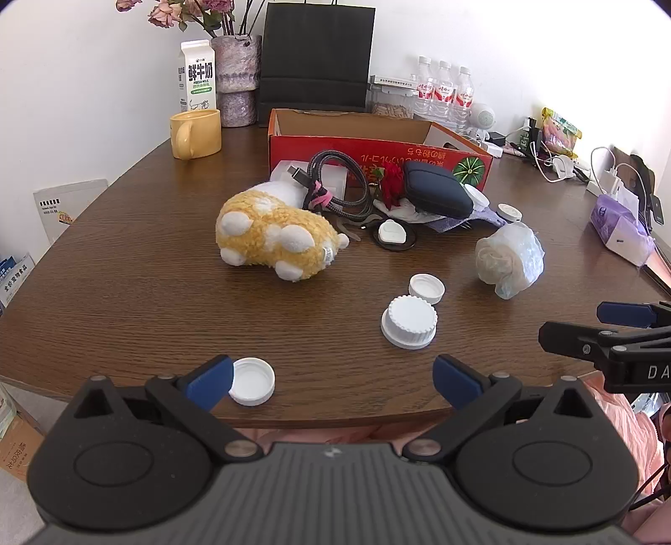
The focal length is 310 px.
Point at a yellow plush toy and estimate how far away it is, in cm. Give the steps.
Location: (257, 229)
Edge pixels: (219, 215), (329, 264)
Size in the image = √((329 − 219)² + (264 − 215)²) = 120 px
Physical size ≈ 9.5 cm
Depth = focal length × physical size ÷ size in the image = 310 × 9.5 ÷ 120 = 24.5 cm
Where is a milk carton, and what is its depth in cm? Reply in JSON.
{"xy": [196, 57], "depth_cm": 50.9}
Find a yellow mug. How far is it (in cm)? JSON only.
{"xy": [196, 129], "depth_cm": 45.2}
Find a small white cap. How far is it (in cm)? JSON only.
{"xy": [252, 387], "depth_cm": 17.1}
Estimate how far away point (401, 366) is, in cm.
19.9
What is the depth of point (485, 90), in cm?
73.2
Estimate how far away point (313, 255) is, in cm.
22.8
